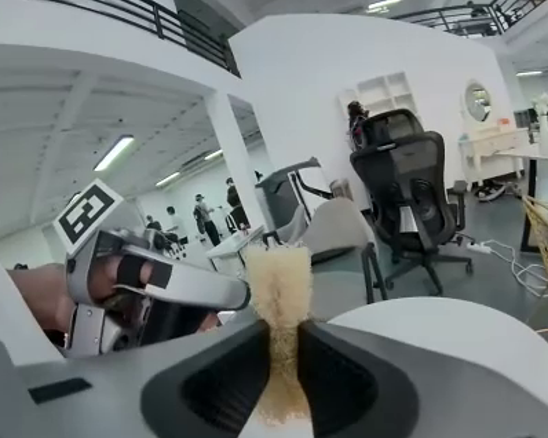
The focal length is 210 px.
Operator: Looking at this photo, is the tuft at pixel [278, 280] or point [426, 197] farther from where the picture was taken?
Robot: point [426, 197]
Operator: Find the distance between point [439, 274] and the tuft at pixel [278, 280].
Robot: 164.8 cm
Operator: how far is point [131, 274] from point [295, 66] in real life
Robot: 362.5 cm
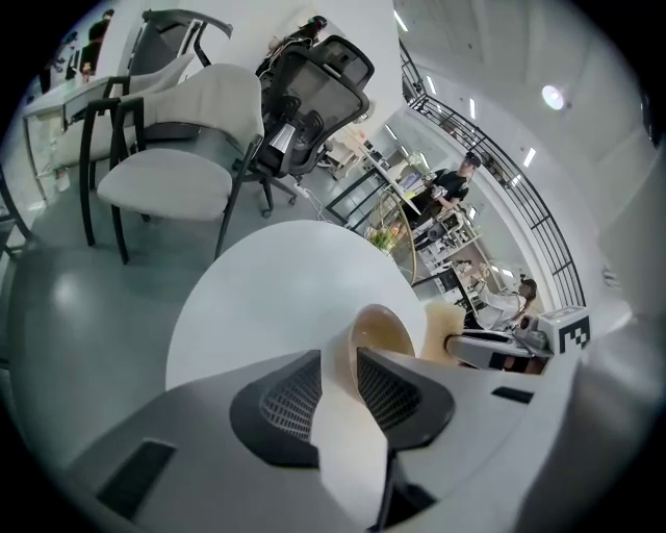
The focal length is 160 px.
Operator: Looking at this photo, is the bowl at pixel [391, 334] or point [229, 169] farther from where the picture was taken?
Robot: point [229, 169]
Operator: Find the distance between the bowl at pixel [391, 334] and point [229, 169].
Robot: 160.7 cm
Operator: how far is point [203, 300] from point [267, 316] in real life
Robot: 6.0 cm
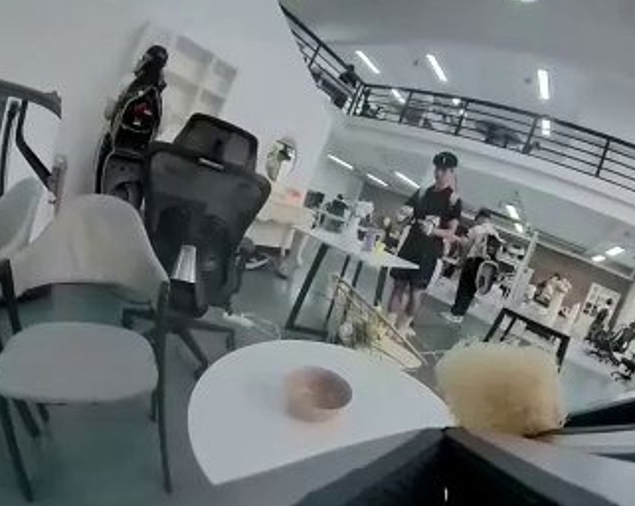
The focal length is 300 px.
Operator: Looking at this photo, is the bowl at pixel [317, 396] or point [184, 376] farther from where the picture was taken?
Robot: point [184, 376]
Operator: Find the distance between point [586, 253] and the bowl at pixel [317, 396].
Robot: 617.7 cm
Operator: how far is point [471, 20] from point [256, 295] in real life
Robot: 449.5 cm
